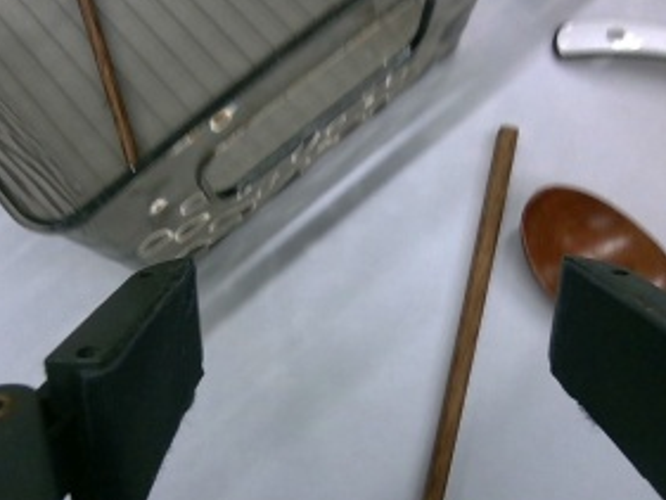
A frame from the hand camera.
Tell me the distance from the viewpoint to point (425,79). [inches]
7.9

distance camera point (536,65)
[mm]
203

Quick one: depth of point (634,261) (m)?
0.168

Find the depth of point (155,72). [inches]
7.8

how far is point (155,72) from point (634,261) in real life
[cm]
18.5

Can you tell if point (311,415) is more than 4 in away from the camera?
Yes.

